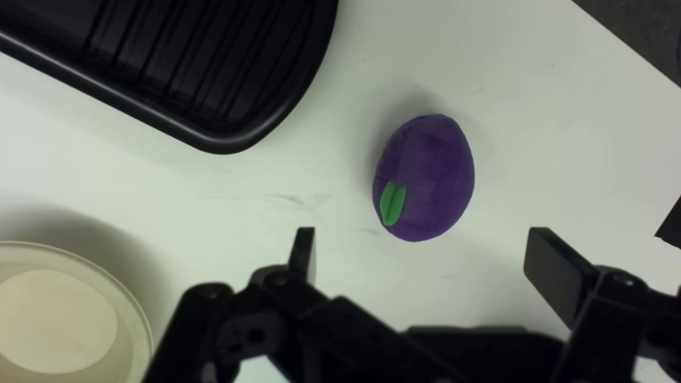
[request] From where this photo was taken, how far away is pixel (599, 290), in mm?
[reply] 107 millimeters
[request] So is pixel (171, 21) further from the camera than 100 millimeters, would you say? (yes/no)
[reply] yes
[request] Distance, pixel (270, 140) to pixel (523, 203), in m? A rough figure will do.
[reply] 0.22 meters
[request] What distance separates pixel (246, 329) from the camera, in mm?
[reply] 113 millimeters
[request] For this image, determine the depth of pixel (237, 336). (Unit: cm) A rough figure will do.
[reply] 11 centimeters
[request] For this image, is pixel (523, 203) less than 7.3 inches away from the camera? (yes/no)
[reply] no
